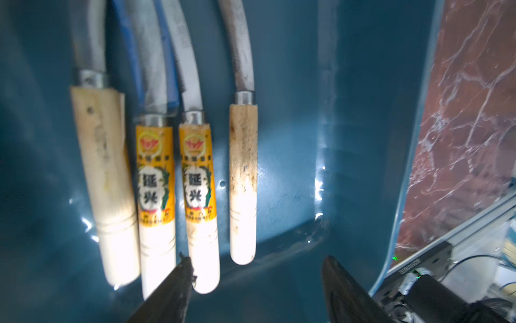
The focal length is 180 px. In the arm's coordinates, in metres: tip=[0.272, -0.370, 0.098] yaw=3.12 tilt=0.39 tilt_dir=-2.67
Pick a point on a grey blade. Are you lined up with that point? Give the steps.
Grey blade: pixel (232, 10)
Where the gripper would land: (233, 208)
Offset right in the picture: about 0.005 m
Offset up in the picture: about 0.129 m
Picture right, in the arm's axes = (cos(yaw), sin(yaw)) = (cos(3.12), sin(3.12)) = (-1.000, 0.022)
Picture up, in the arm's axes = (-sin(yaw), cos(yaw)) = (-0.022, -1.000)
Move = offset right * picture right + offset up * picture up = 0.005 * (-1.000, 0.022) + 0.129 * (-0.022, -1.000) = (-0.008, -0.129) m
Goal = tip + move = (0.272, -0.370) + (-0.008, -0.129) = (0.264, -0.499) m
Length of the move = sqrt((-0.008)^2 + (-0.129)^2) = 0.129 m
Lined up (within 0.02 m)? 0.129 >= 0.02, so no
